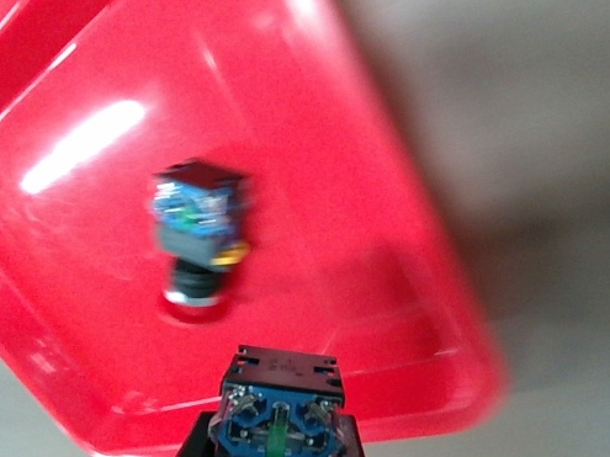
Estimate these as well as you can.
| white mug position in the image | Can't see any white mug |
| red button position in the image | [197, 222] |
